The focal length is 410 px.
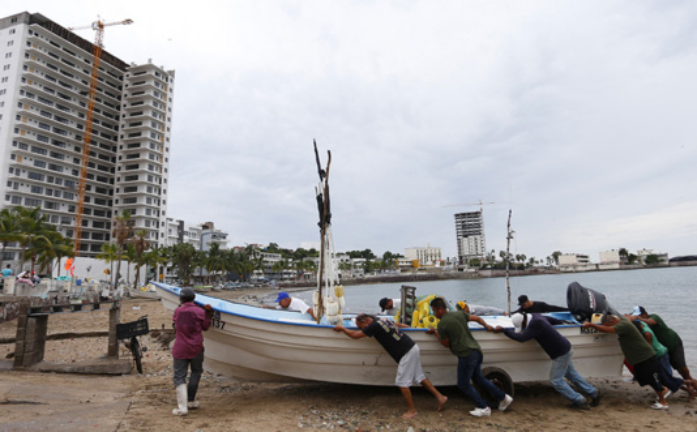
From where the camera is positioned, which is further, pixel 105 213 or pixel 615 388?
pixel 105 213

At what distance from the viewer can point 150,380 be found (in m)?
9.06

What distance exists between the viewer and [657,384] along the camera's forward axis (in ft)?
25.9

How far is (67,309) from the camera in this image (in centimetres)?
1128

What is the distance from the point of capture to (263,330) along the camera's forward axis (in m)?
7.27

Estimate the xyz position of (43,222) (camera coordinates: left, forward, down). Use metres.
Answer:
(41.72, 56.45, 0.90)

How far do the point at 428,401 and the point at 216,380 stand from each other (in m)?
4.92

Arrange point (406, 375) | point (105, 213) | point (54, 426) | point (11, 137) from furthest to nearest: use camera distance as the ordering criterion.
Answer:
point (105, 213) → point (11, 137) → point (406, 375) → point (54, 426)

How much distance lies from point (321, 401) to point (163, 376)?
4176mm

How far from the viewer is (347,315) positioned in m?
10.7

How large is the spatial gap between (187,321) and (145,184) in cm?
7901

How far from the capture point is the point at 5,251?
5913 centimetres

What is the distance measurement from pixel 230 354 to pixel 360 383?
2.45 metres

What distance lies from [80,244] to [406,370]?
81807mm

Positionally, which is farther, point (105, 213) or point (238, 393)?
point (105, 213)

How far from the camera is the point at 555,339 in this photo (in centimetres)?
737

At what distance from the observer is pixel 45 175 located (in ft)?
227

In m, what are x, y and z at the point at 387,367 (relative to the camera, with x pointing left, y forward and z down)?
(-0.68, 7.38, 2.68)

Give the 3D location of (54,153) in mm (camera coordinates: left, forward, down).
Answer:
(51129, 71435, -10871)

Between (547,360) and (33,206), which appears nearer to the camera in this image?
(547,360)

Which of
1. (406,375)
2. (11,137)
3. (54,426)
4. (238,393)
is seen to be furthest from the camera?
(11,137)

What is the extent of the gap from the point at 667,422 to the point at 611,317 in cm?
184

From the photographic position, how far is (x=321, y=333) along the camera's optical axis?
7162 millimetres
